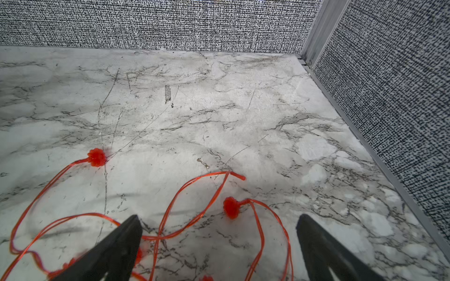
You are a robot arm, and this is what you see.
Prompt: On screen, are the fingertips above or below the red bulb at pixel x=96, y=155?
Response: Below

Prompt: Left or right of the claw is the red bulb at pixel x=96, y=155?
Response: Left

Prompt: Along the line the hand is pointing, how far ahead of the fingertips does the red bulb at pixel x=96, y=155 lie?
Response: 88 millimetres

